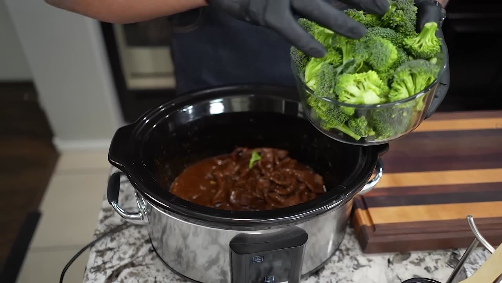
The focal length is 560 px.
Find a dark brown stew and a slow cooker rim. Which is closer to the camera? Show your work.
Dark brown stew: at (248, 181), depth ≈ 96.5 cm
Slow cooker rim: at (221, 214), depth ≈ 76.6 cm
Depths: 76.6 < 96.5
Closer to the camera: slow cooker rim
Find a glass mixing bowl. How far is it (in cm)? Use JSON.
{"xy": [395, 111], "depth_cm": 73.2}
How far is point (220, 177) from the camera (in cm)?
97.0
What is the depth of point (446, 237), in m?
0.900
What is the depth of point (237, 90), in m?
1.000
